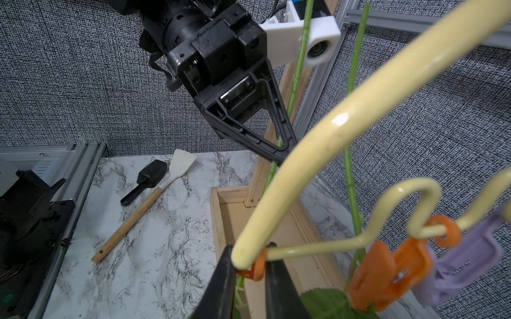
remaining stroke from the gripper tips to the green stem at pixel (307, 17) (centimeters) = 11.4
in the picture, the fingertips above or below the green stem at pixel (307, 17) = below
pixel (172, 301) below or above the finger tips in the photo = below
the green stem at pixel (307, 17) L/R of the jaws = right
